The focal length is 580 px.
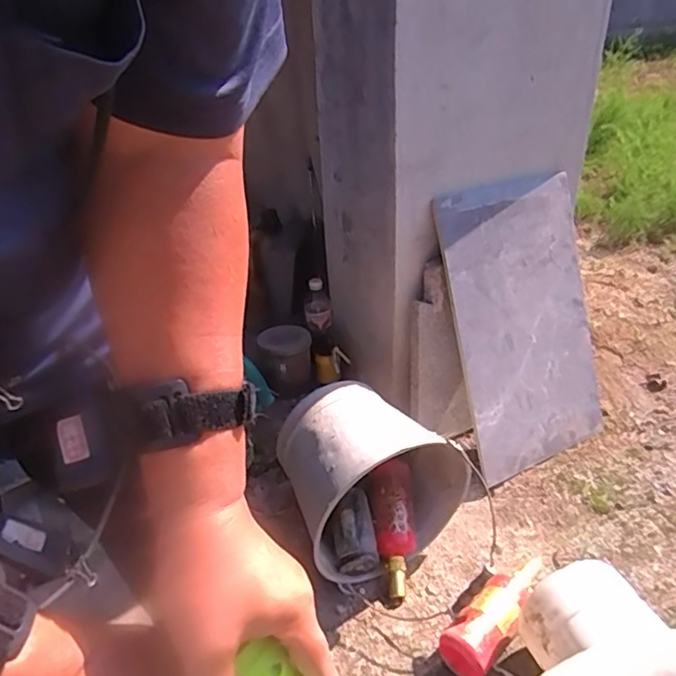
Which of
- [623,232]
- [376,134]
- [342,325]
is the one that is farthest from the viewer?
[623,232]

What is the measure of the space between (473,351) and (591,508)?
377mm

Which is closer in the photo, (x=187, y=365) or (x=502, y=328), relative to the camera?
(x=187, y=365)

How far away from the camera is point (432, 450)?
3.574ft

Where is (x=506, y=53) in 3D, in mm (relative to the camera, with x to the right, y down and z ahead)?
(310, -523, 1059)

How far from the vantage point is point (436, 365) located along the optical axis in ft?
3.903

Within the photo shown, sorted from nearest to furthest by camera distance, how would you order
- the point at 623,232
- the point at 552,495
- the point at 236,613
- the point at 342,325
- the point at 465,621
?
the point at 236,613
the point at 465,621
the point at 552,495
the point at 342,325
the point at 623,232

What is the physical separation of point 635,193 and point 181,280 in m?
2.169

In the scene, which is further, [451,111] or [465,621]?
[451,111]

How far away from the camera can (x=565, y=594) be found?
0.821m

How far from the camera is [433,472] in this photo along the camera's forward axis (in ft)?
3.546

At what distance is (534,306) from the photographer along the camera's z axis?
1.195 m

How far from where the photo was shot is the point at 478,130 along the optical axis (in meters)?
1.082

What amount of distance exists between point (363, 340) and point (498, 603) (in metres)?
0.605

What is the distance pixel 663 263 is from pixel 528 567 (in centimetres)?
135.1

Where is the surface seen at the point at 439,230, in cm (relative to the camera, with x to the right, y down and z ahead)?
(19.4, -20.5, 110.1)

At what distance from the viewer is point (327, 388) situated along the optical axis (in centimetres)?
108.8

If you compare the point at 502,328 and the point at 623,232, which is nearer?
the point at 502,328

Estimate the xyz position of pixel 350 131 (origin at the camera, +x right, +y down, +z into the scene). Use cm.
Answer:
(2.4, -39.6, 110.1)

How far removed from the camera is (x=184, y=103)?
0.276m

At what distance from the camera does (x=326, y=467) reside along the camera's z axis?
3.058 ft

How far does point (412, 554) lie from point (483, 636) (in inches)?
7.70

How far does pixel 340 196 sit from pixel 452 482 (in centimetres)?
61.7
